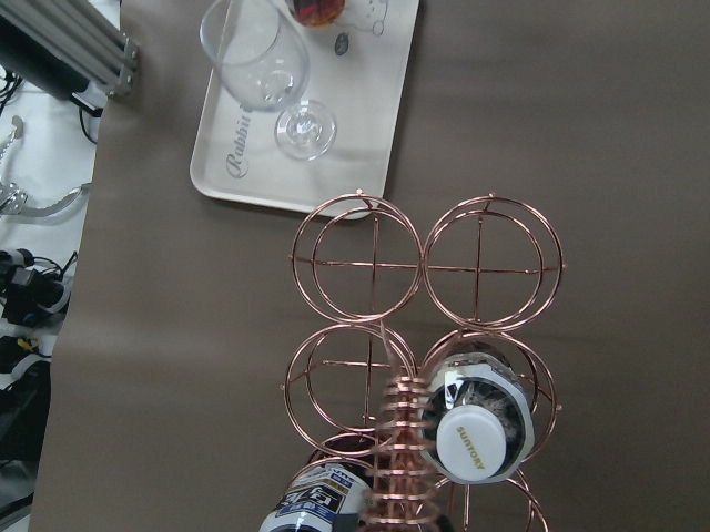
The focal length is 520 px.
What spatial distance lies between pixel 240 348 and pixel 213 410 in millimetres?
72

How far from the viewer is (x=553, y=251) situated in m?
0.52

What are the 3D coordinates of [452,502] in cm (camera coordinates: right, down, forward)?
(9.1, 21.9, 48.4)

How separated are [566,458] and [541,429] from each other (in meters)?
0.03

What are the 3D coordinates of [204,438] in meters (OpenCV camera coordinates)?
(-0.161, 0.181, 0.550)

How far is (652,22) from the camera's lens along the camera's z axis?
1.750 ft

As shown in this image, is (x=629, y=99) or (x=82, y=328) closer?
(x=629, y=99)

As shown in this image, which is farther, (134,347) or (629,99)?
(134,347)

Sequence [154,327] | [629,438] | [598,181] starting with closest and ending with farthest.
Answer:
[629,438] → [598,181] → [154,327]

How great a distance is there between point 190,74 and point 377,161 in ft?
0.82

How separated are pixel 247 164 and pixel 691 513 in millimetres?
561

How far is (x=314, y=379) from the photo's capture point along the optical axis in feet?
1.77

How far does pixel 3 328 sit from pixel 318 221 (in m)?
0.45

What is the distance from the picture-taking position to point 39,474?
57.4 cm

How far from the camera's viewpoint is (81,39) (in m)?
0.53

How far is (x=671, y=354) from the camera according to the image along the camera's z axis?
1.610ft

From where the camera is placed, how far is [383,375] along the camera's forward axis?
1.744 feet

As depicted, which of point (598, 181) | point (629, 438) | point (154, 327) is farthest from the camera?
point (154, 327)

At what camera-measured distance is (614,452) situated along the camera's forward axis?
488mm

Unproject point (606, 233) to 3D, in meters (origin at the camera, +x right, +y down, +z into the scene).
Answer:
(0.250, -0.036, 0.514)

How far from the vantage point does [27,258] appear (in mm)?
664

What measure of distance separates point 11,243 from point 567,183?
2.424 ft

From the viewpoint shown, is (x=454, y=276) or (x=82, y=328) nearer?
(x=454, y=276)
